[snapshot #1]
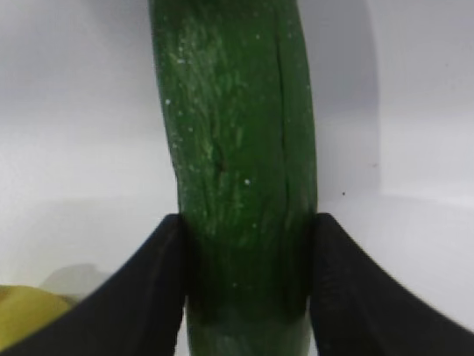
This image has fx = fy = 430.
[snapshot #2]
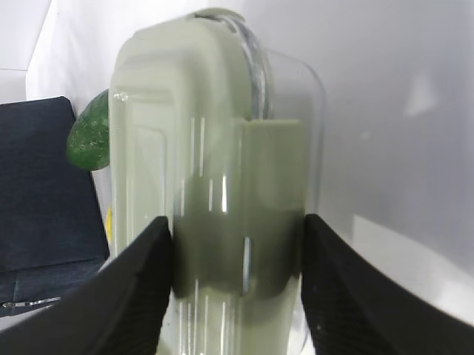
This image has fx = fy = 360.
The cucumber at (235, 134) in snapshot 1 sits 0.097 m from the camera.
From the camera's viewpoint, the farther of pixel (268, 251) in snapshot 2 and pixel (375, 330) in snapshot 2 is pixel (268, 251) in snapshot 2.
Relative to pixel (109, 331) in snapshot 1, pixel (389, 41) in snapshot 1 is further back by 0.073 m.
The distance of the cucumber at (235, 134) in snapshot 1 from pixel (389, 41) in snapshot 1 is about 0.078 m.
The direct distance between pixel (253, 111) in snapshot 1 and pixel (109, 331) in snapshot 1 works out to 0.053 m.
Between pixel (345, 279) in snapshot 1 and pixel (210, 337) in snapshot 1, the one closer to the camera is pixel (345, 279) in snapshot 1.
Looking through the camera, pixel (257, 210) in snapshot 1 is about 0.102 m away.
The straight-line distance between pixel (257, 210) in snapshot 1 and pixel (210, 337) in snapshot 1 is 0.038 m.
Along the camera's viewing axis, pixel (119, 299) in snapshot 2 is 0.073 m out.
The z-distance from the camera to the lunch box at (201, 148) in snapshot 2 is 0.089 m.
